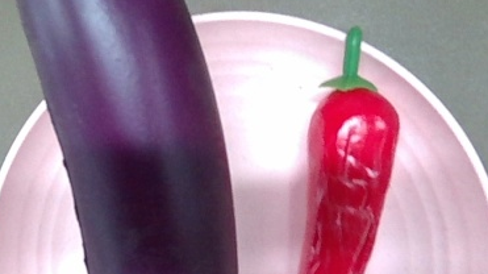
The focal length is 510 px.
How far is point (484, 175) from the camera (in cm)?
17.8
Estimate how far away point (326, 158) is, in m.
0.183
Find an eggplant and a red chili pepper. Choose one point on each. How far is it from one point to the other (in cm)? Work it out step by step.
Eggplant: at (111, 33), depth: about 8.9 cm
Red chili pepper: at (353, 129), depth: about 17.7 cm
Gap across the image: about 6.8 cm
Depth gap = 17.7 - 8.9 = 8.8 cm
Total distance = sqrt(gap across the image^2 + depth gap^2) = sqrt(6.8^2 + 8.8^2) = 11.1 cm
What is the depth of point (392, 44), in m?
0.205
